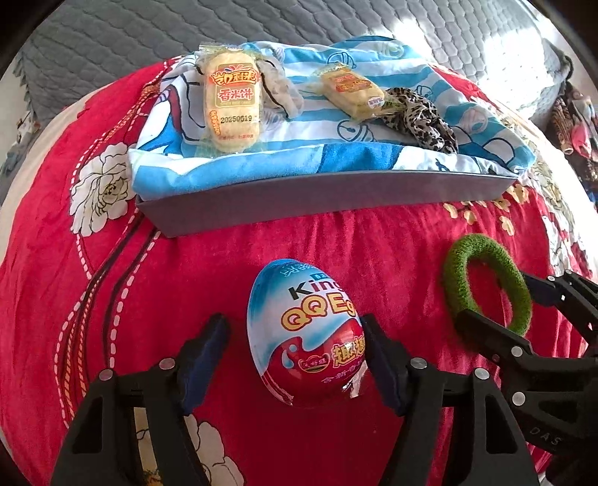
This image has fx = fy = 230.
Estimate the distance between the camera and the surface at (x=184, y=162). A rough figure will do.
0.09 m
In this photo, does the foil-wrapped toy egg seen at (x=305, y=332) lie less than 0.04 m from the point the shot was taken from? Return a boolean.
false
How far is the smaller snack packet seen at (x=355, y=93) from the large rice cracker packet seen at (x=230, y=108)? A rough figure will do.
0.11 m
Tell me if the large rice cracker packet seen at (x=230, y=108) is nearer to the camera than 0.09 m. Return a boolean.
false
depth of the smaller snack packet seen at (x=355, y=93)
A rough figure will do.
0.16 m
Need depth of the surface at (x=234, y=273) from the camera. A rough figure will do.
0.13 m
What is the depth value of the surface at (x=343, y=125)? A rough figure will do.
0.18 m
Between the surface at (x=234, y=273) and the foil-wrapped toy egg seen at (x=305, y=332), how far is it? A rough figure will do.
0.06 m
